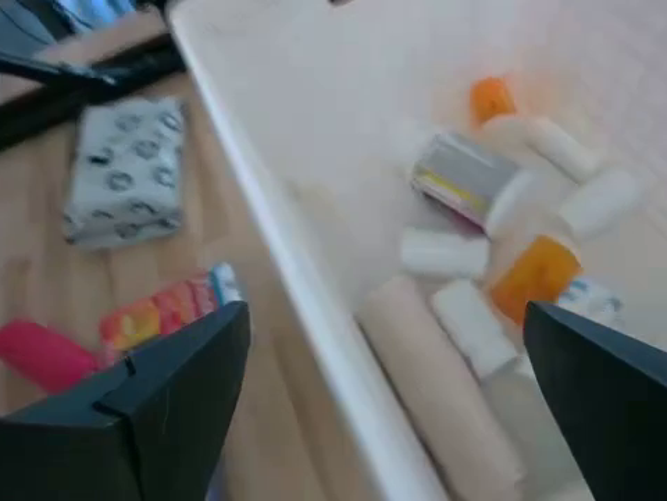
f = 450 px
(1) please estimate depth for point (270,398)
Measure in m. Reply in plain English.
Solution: The depth of point (270,398) is 0.377 metres.
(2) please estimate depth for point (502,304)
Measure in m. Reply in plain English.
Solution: The depth of point (502,304) is 0.358 metres.
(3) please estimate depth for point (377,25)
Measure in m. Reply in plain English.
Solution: The depth of point (377,25) is 0.376 metres.
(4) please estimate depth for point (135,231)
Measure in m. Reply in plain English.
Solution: The depth of point (135,231) is 0.490 metres.
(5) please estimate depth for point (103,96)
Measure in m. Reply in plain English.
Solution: The depth of point (103,96) is 0.624 metres.
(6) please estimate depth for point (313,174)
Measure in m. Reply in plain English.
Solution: The depth of point (313,174) is 0.466 metres.
